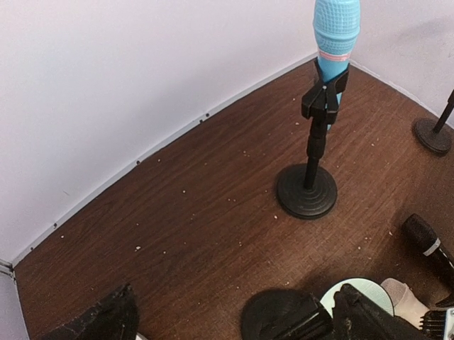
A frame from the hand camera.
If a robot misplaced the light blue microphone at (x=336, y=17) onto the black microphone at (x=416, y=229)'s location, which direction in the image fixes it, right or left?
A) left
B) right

A) left

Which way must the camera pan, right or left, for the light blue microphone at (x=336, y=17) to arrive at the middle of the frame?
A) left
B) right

B) right

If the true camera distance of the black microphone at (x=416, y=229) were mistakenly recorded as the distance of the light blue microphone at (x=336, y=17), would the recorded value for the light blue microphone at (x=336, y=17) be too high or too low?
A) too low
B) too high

B) too high

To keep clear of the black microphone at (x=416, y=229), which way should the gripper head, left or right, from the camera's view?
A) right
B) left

B) left

